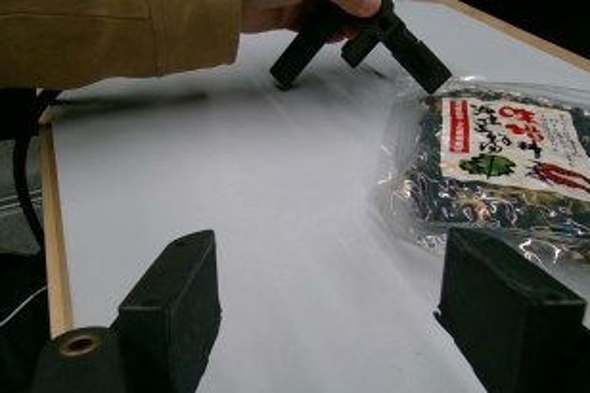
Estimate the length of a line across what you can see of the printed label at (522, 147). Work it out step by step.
Physical span ≈ 9.9 cm
Edge pixels: (443, 134), (589, 158)
Span in the image = √((589 - 443)² + (158 - 134)²) = 148 px
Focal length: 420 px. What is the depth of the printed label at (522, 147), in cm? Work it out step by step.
Distance = focal length × physical span / span in the image = 420 × 9.9 / 148 = 28.1 cm
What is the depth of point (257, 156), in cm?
31.9
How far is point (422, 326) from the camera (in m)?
0.22
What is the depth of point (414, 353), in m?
0.20
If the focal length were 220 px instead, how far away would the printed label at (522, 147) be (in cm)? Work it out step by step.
Distance = focal length × physical span / span in the image = 220 × 9.9 / 148 = 14.7 cm
